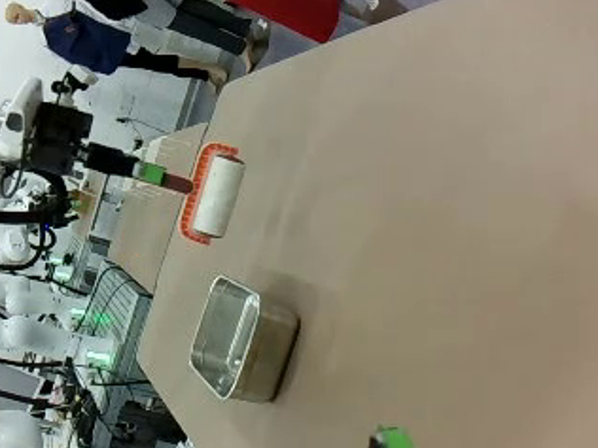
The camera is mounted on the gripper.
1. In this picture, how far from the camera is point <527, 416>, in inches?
Roughly 16.9in.
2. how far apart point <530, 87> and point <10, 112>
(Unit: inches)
Somewhere around 24.8in.
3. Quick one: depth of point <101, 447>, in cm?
Roughly 223.8cm from the viewpoint.
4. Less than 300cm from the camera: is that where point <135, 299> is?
Yes
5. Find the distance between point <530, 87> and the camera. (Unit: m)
About 0.530m from the camera.
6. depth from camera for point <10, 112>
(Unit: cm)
I'd estimate 81.8cm.
